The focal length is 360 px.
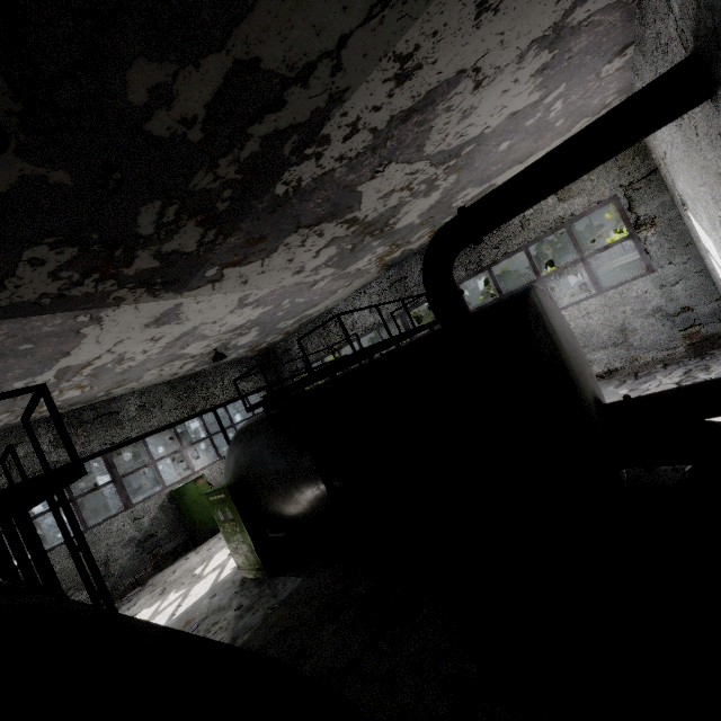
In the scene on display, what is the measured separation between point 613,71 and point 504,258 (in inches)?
225

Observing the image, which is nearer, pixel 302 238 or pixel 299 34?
pixel 299 34

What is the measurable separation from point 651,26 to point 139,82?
7.05 metres

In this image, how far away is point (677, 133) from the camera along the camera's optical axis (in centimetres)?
657

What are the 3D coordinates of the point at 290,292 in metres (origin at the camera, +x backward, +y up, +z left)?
(-11.70, 2.21, 2.29)

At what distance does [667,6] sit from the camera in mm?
4488

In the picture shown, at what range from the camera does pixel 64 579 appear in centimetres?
1177

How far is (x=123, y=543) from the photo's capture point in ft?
43.2

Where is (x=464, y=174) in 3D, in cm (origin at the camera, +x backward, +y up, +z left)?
(-880, 455, -255)

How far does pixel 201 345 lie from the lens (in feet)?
42.7

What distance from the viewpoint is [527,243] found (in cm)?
1193

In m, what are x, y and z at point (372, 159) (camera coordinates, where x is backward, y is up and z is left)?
(-6.29, 3.51, -0.21)

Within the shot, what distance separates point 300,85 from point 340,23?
74 cm

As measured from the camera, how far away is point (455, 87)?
5.42 m

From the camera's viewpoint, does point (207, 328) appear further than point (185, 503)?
No

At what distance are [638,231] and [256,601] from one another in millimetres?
13812

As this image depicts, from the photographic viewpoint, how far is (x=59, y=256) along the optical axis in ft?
16.5

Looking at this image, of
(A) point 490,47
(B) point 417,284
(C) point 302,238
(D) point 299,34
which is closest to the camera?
(D) point 299,34

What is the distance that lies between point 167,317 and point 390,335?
572cm

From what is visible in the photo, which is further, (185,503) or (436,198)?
(185,503)

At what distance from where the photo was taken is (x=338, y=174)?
6.25 m

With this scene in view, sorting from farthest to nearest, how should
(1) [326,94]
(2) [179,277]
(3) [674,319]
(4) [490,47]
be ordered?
(3) [674,319] > (2) [179,277] > (4) [490,47] > (1) [326,94]

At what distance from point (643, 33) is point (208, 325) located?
11453 mm
